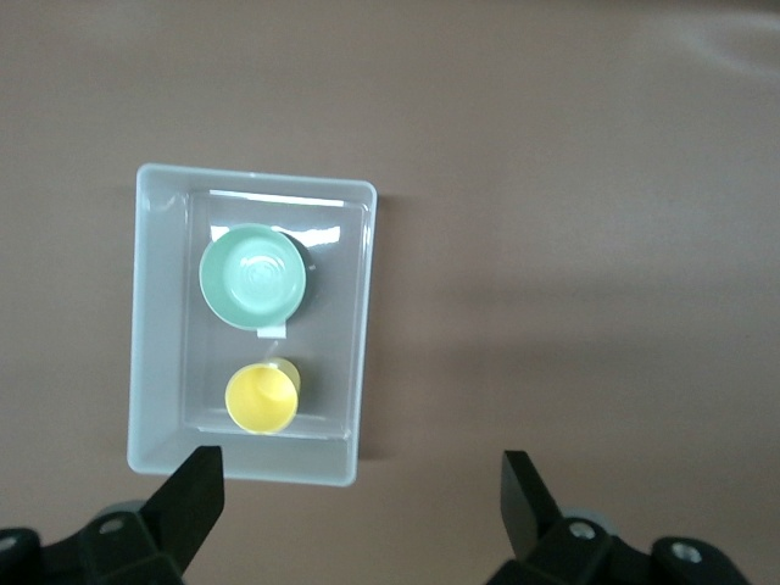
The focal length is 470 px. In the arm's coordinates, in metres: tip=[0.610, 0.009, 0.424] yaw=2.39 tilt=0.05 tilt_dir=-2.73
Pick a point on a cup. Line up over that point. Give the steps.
Cup: at (261, 393)
Where the gripper would land: (379, 335)
Gap right in the image ≈ -0.137 m
Gap up in the image ≈ -0.060 m
Image right, in the arm's axes = (cos(yaw), sin(yaw)) = (cos(2.39), sin(2.39)) = (-0.731, 0.683)
Image up, in the arm's axes = (-sin(yaw), cos(yaw)) = (-0.683, -0.731)
Move = gap right × image right + gap up × image up = -0.137 × (-0.731, 0.683) + (-0.060) × (-0.683, -0.731) = (0.141, -0.050) m
New position = tip + move = (0.610, 0.009) + (0.141, -0.050) = (0.751, -0.041) m
Distance to move = √(0.141² + (-0.050)²) = 0.150 m
Lined up before moving (within 0.02 m)? 0.150 ≥ 0.02, so no
